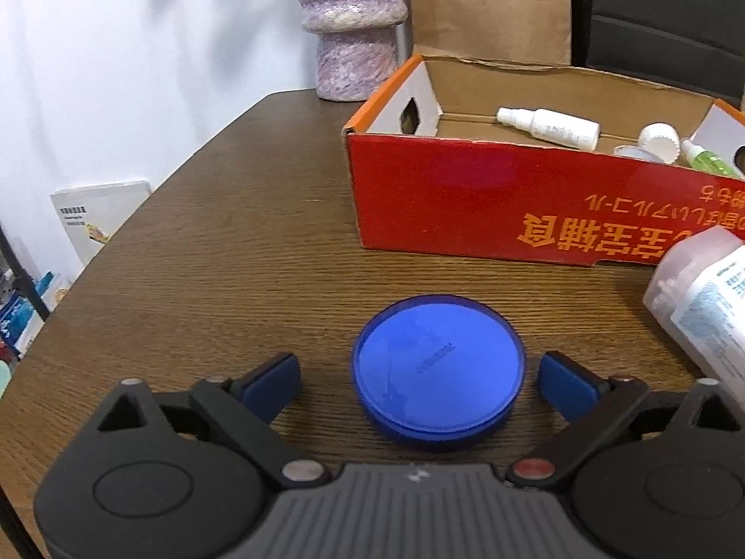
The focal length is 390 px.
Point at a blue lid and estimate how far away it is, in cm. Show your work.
Position in the image: (438, 371)
Endpoints: (350, 369), (524, 369)
Span in the image = 524 - 350 = 174 px
Real span: about 6.5 cm
Distance = focal length * real span / span in the image = 390 * 6.5 / 174 = 14.6 cm
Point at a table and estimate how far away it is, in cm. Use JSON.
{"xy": [211, 234], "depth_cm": 24.1}
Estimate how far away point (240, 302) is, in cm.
19.1
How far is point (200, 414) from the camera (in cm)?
7.7
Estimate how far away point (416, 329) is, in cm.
15.5
